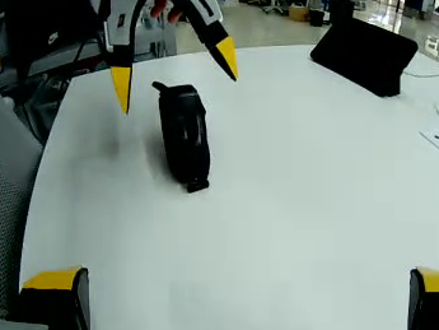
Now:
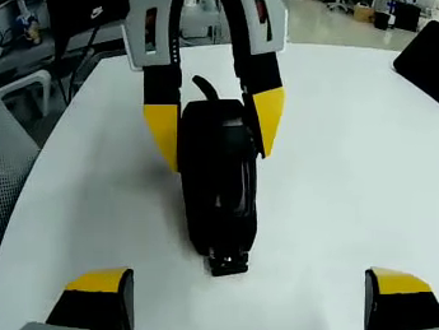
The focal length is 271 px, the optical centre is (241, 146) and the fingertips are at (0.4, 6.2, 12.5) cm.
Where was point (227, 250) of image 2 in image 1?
[194, 173]
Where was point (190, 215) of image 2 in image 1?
[168, 155]
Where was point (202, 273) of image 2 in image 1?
[179, 194]
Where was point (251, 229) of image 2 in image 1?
[207, 160]
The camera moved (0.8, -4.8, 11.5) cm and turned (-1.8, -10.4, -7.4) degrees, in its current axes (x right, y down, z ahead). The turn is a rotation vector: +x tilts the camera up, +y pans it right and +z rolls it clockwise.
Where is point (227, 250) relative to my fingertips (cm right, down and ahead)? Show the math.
In image 1: (194, 173)
Lens distortion: small
Corrected for the turn = (194, 173) rotated by (1.8, 10.4, 7.4) degrees = (241, 161)
Disparity in y = 161 − 250 = -89 px
Pixels from centre = 161 − 146 = 15 px
Depth = (focal length × move down − pixels from centre × move ahead) / disparity = (271 × (-4.8) − 15 × 11.5) / (-89) = (-1300.8 − 172.5) / (-89) = -1473.3 / (-89) = 16.6 cm
Right of the camera ≈ -0.9 cm
Down from the camera ≈ 6.7 cm
From the fingertips = (right, down, depth) − fingertips = (-0.9, 6.7, 16.6) − (0.4, 6.2, 12.5) = (-1.3, 0.5, 4.1) cm
Is that point where the fingertips would close? no
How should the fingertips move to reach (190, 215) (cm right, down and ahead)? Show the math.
In image 1: (168, 155)
Lens distortion: small
Corrected for the turn = (168, 155) rotated by (1.8, 10.4, 7.4) degrees = (219, 140)
Disparity in y = 140 − 215 = -75 px
Pixels from centre = 140 − 146 = -6 px
Depth = (focal length × move down − pixels from centre × move ahead) / disparity = (271 × (-4.8) − (-6) × 11.5) / (-75) = (-1300.8 − (-69)) / (-75) = -1231.8 / (-75) = 16.4 cm
Right of the camera ≈ -3.2 cm
Down from the camera ≈ 4.4 cm
From the fingertips = (right, down, depth) − fingertips = (-3.2, 4.4, 16.4) − (0.4, 6.2, 12.5) = (-3.6, -1.8, 3.9) cm
Is that point where the fingertips would close? no
